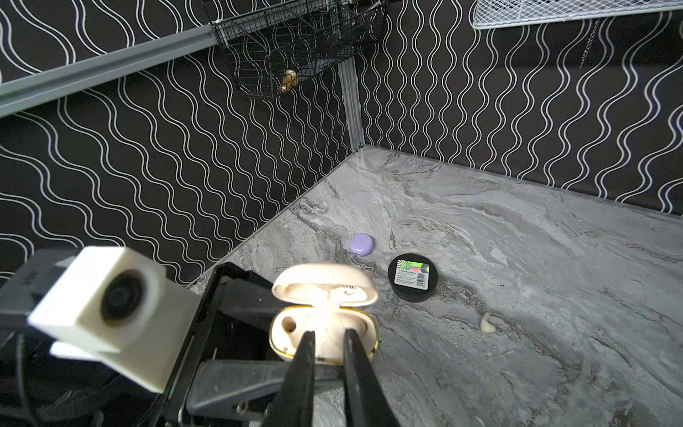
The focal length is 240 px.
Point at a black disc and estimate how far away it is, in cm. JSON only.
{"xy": [413, 277], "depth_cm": 40.9}
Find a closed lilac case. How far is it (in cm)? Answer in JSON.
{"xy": [363, 244], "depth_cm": 49.1}
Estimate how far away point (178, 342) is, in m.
0.143
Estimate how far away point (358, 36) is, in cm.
63.3
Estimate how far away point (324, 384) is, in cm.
11.0
